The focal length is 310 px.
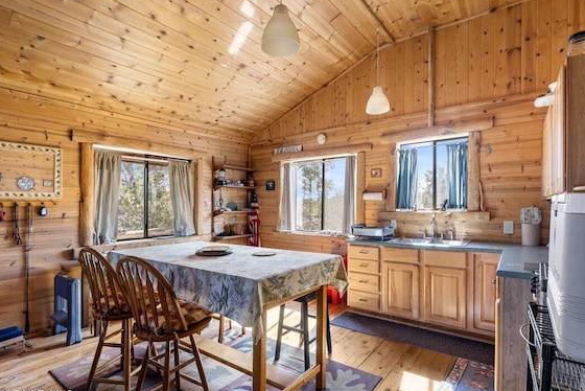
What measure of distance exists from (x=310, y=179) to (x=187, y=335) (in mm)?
3384

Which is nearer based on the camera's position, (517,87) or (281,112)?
(517,87)

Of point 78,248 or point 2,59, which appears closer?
point 2,59

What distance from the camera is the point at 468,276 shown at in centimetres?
295

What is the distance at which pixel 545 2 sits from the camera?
9.85 feet

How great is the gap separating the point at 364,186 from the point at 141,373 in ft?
10.6

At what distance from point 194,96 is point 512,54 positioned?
374 centimetres

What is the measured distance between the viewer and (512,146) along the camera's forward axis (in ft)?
10.4

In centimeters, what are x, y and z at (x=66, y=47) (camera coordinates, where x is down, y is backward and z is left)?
(-134, -284, 204)

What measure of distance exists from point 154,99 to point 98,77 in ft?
2.17

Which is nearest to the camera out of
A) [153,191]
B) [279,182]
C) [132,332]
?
[132,332]

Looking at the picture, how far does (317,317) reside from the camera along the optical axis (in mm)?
2330

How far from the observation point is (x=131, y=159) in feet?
13.5

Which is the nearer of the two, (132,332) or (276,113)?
(132,332)

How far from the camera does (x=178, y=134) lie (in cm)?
453

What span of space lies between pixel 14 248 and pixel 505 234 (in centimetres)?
504

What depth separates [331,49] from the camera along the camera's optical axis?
389 centimetres

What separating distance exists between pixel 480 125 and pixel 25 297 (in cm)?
512

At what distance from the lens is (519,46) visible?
124 inches

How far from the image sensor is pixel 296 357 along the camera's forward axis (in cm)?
272

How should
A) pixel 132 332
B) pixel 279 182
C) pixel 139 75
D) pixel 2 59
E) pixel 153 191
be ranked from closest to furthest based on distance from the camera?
pixel 132 332
pixel 2 59
pixel 139 75
pixel 153 191
pixel 279 182

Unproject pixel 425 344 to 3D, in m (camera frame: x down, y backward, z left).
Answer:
(1.43, -2.92, -1.29)

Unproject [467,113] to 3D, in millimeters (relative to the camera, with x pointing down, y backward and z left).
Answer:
(-946, -3437, -2019)
